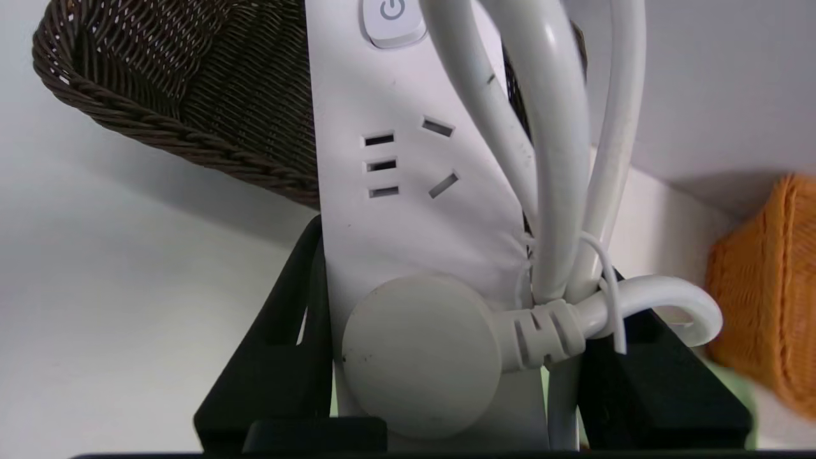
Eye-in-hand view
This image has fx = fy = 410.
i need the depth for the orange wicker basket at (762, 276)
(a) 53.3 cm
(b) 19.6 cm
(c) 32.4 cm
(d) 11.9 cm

(c)

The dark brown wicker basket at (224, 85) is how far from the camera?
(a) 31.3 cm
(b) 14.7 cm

(a)

